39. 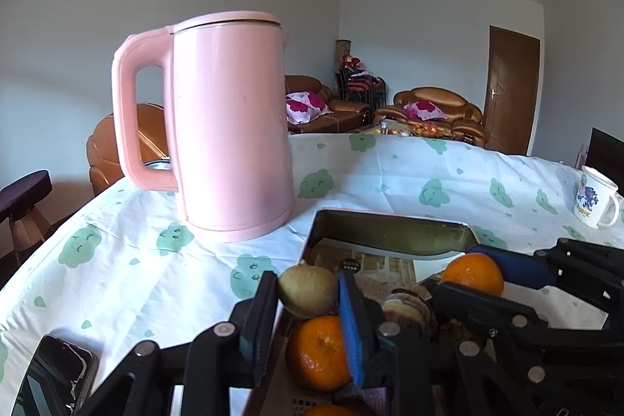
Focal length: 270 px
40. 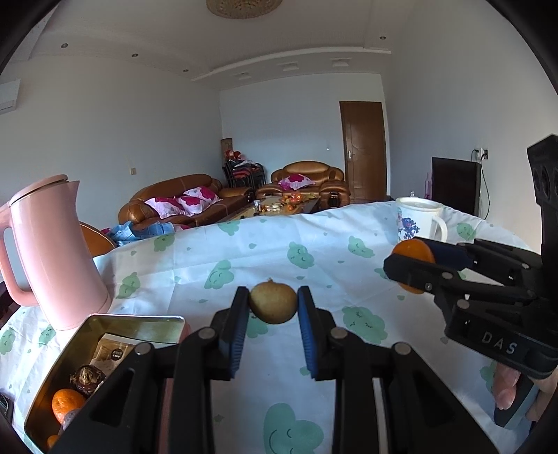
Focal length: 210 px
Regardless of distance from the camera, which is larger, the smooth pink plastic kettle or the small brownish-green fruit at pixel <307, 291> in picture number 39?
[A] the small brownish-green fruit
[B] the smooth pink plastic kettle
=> B
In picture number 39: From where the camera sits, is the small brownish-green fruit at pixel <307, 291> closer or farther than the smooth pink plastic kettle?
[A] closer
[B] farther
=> A
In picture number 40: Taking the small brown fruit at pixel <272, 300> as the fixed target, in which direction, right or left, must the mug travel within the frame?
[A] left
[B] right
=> A
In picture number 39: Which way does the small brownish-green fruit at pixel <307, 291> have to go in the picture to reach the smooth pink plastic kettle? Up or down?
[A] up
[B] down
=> A
